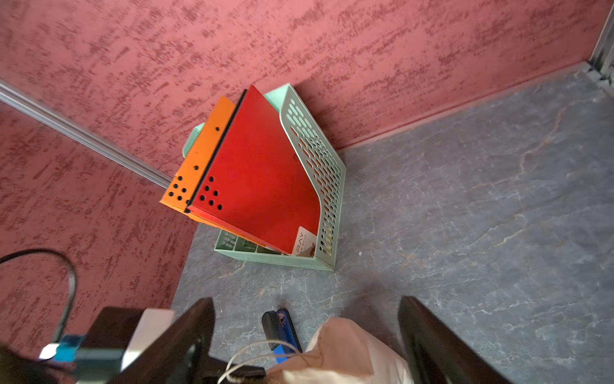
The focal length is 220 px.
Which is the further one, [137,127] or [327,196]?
[137,127]

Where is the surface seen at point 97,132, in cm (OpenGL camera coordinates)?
(-64.1, 15.9, -67.1)

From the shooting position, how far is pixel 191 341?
78mm

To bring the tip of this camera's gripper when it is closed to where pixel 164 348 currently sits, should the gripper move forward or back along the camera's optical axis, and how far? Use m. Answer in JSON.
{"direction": "back", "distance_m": 0.030}

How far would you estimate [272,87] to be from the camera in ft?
1.674

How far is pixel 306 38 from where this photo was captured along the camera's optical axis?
420 millimetres

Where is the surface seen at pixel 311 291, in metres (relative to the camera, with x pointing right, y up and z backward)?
(0.019, -0.216, -0.484)

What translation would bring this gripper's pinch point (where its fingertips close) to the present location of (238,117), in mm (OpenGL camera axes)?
(-111, 162, -275)

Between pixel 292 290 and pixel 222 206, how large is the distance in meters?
0.281

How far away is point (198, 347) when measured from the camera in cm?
8.5

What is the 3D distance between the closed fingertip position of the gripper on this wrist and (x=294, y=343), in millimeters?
419

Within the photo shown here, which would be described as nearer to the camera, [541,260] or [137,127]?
[541,260]

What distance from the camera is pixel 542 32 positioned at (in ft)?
1.291

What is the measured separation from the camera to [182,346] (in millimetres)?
72

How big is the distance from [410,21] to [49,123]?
939 millimetres

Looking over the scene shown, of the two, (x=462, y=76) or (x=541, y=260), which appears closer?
(x=541, y=260)

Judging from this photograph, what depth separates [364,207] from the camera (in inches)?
20.11

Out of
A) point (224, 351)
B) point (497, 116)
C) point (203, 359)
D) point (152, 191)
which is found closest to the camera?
point (203, 359)

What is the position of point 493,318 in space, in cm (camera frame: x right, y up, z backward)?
(28.0, -18.0, -31.7)

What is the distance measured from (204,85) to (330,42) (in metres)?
0.306

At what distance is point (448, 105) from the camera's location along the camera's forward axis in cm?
51.7

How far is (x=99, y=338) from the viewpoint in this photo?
0.131 m

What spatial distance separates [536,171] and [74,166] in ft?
3.646

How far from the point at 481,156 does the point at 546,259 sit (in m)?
0.190

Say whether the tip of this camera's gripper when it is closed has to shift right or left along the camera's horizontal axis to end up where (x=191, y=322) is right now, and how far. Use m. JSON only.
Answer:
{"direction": "left", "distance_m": 0.041}

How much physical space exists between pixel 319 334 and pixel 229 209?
215 mm

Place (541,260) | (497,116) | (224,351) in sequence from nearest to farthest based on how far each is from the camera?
(541,260) → (497,116) → (224,351)
